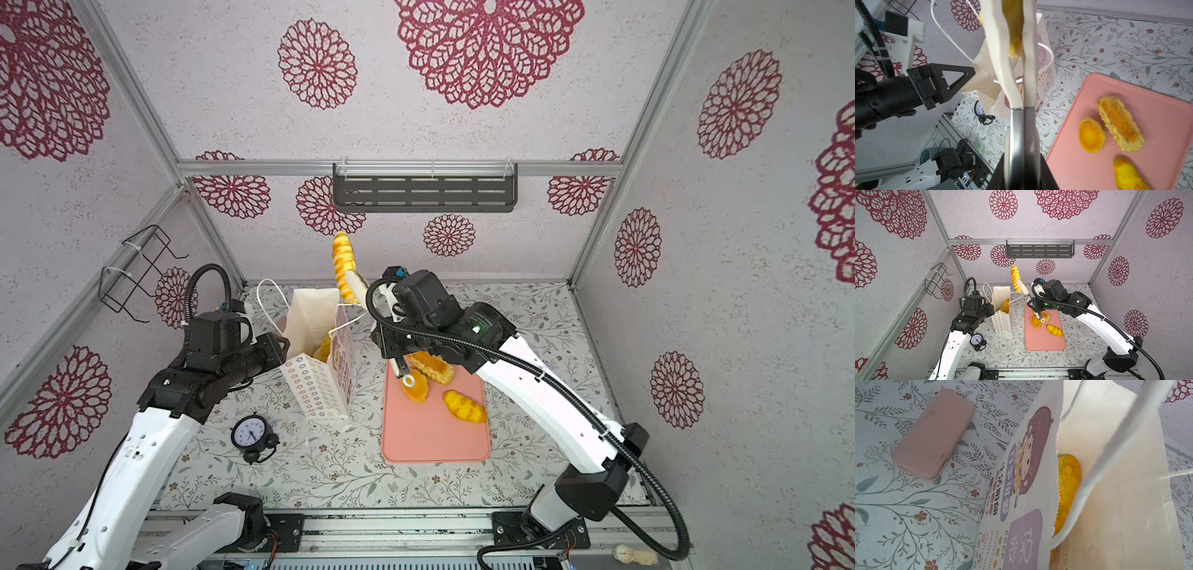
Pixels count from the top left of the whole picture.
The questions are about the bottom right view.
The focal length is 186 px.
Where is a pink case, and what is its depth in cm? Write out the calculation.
Pixel: (933, 433)
Edges: (910, 471), (961, 396)
Apparent span = √((961 − 910)² + (471 − 396)²) = 91 px
Real span ≈ 16.2 cm
Depth = focal length × real span ÷ apparent span = 186 × 16.2 ÷ 91 = 33.1 cm
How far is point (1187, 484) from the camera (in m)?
0.669
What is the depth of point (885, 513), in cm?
28.7
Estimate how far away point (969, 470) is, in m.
0.360
